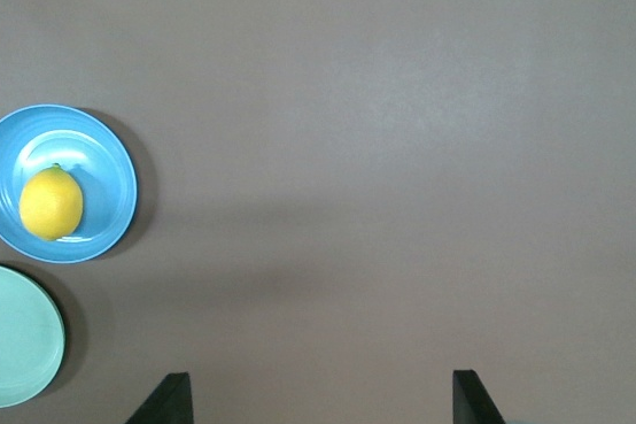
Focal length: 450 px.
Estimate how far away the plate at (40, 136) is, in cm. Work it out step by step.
Actual span ≈ 19.3 cm
Opposite edges: (60, 106), (60, 262)
Apparent span = 262 − 106 = 156 px
Distance = focal length × actual span ÷ apparent span = 450 × 19.3 ÷ 156 = 55.7 cm
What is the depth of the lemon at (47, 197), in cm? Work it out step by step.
Actual span ≈ 7.6 cm
Opposite edges: (35, 174), (66, 235)
Apparent span = √((66 − 35)² + (235 − 174)²) = 68 px
Distance = focal length × actual span ÷ apparent span = 450 × 7.6 ÷ 68 = 50.3 cm
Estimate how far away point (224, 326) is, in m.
0.595
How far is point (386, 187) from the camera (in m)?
0.574
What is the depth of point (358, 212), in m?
0.578
